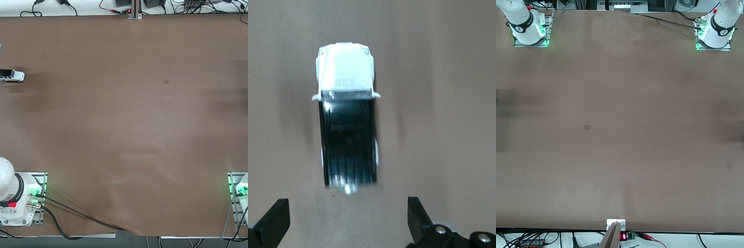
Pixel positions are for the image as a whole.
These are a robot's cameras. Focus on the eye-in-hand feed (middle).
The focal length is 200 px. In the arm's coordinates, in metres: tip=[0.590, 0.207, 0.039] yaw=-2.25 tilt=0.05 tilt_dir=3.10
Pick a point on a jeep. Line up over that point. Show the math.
Jeep: at (347, 136)
Where the gripper would land: (350, 179)
Gap right in the image ≈ -0.001 m
Gap up in the image ≈ 0.053 m
Image right, in the arm's axes = (cos(yaw), sin(yaw)) = (cos(-2.25), sin(-2.25)) = (-0.628, -0.778)
Image up, in the arm's axes = (-sin(yaw), cos(yaw)) = (0.778, -0.628)
Move = gap right × image right + gap up × image up = -0.001 × (-0.628, -0.778) + 0.053 × (0.778, -0.628) = (0.042, -0.033) m
New position = tip + move = (0.590, 0.207) + (0.042, -0.033) = (0.632, 0.174) m
Distance to move = √(0.042² + (-0.033)²) = 0.053 m
Lined up before moving (within 0.02 m)? 0.053 ≥ 0.02, so no
